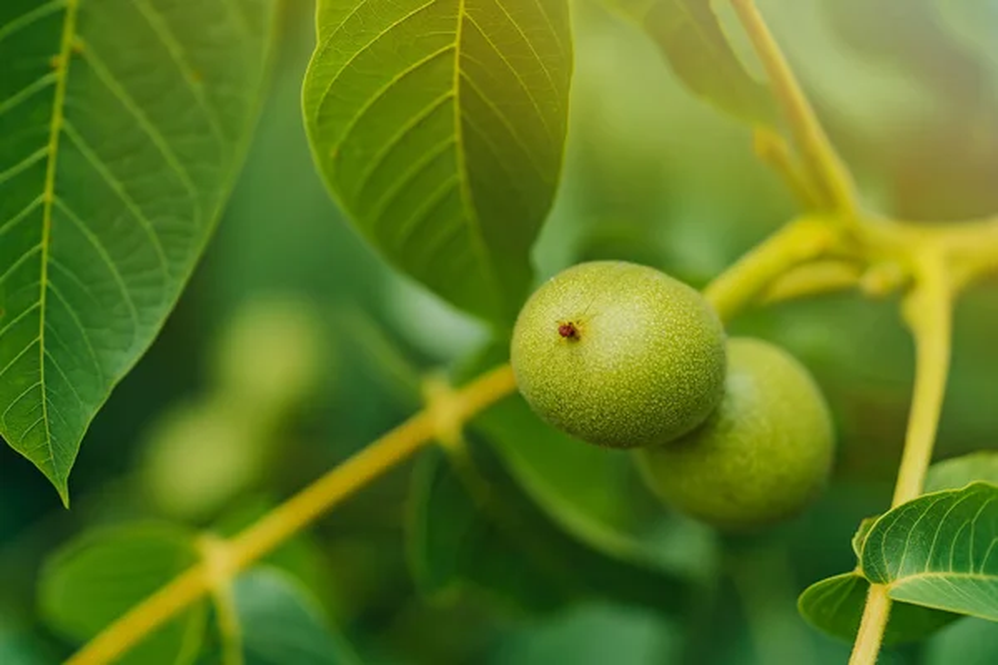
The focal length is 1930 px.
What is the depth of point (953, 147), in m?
0.581
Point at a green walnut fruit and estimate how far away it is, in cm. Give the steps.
Location: (619, 354)
Edge pixels: (513, 333), (724, 374)
Apparent size = √((724 − 513)² + (374 − 333)²) = 215 px
Physical size ≈ 4.0 cm
Distance = focal length × physical size / apparent size = 1930 × 4.0 / 215 = 35.9 cm
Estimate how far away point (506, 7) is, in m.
0.357
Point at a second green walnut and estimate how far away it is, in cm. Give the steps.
Location: (750, 446)
Edge pixels: (689, 514), (810, 378)
Apparent size = √((810 − 689)² + (514 − 378)²) = 182 px
Physical size ≈ 3.9 cm
Distance = focal length × physical size / apparent size = 1930 × 3.9 / 182 = 41.4 cm
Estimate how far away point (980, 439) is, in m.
0.551
